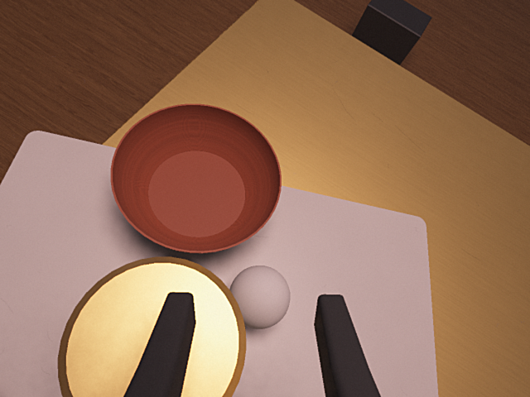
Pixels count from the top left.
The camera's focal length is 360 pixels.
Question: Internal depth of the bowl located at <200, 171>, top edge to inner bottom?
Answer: 3.4 cm

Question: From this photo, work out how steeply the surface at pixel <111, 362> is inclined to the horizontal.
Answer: 0°

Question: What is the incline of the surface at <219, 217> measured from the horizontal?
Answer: 0°

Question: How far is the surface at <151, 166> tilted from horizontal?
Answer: 48°

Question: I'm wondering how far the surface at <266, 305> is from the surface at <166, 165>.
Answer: 13.8 cm

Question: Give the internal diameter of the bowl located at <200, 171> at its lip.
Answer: 11.7 cm

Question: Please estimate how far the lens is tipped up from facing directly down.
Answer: 27°

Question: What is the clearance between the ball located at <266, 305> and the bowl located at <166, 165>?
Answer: 1.8 cm

